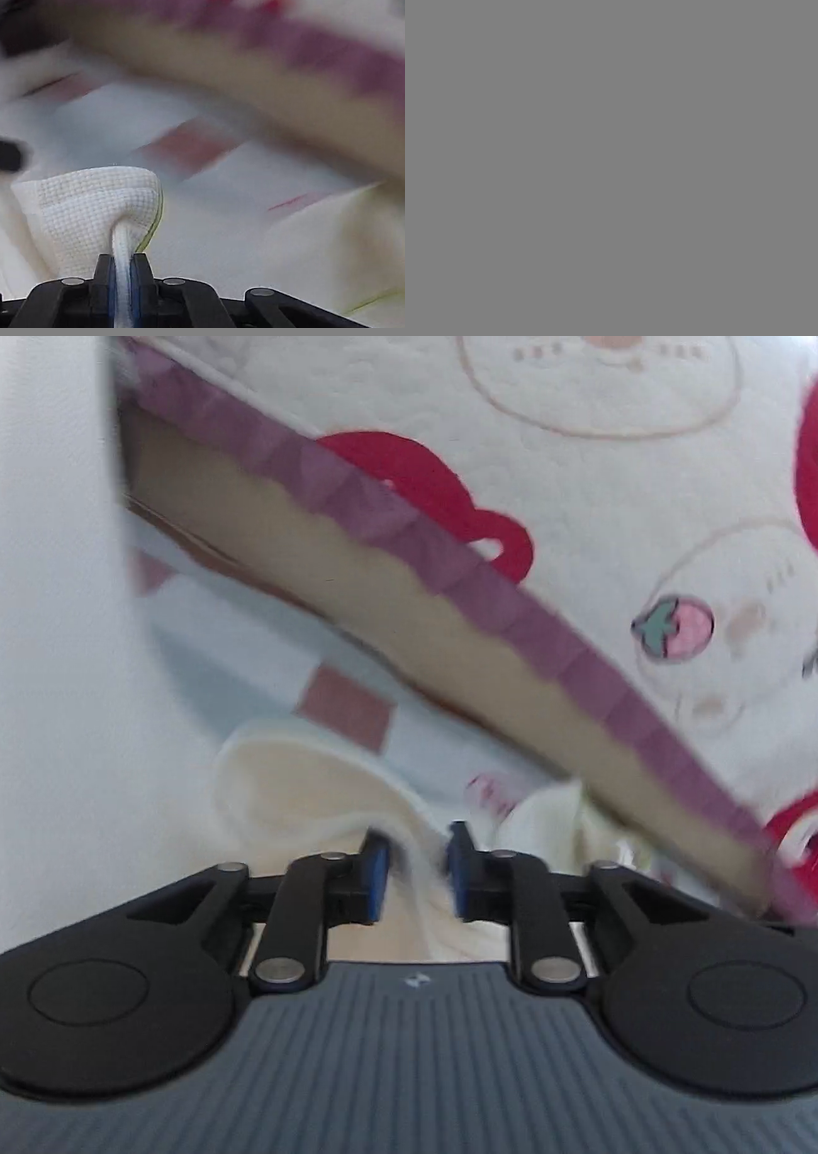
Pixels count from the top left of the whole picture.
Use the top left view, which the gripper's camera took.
range to the spot at (74, 183) (centimeters) = 15.2
range to the spot at (99, 208) (centimeters) = 14.7
range to the bunched white garment at pixel (93, 209) (centimeters) = 14.7
range to the spot at (137, 178) (centimeters) = 15.8
range to the spot at (230, 180) (centimeters) = 35.2
